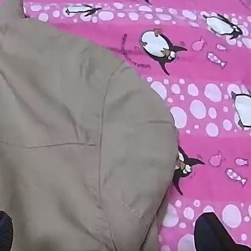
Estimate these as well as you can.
Depth of point (41, 171) from the viewer? Answer in a sentence. Answer: Its depth is about 184 millimetres.
Report the depth value at point (152, 45). Tell me briefly. Answer: Close to 330 millimetres.
Quick one: depth of point (146, 115)? Tell me briefly. Answer: 209 millimetres from the camera.
How far into the scene is point (152, 160), counting from the camera? Tell me briefly. Answer: Roughly 192 millimetres.
How far does point (81, 137) lie from the point of view of this shot? Answer in a sentence. Answer: I'd say 200 millimetres.
Tell me how far into the scene point (65, 142) sits, measured from the camera. Tell me briefly. Answer: Roughly 198 millimetres from the viewpoint.
depth of point (5, 104)
Tell me briefly. Answer: Around 216 millimetres.
